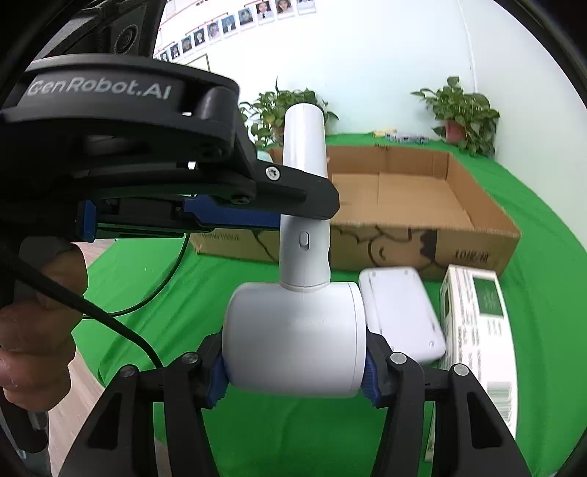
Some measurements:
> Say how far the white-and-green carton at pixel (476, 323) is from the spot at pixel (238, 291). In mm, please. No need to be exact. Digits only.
174
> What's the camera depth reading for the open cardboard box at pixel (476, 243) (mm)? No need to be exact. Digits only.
170
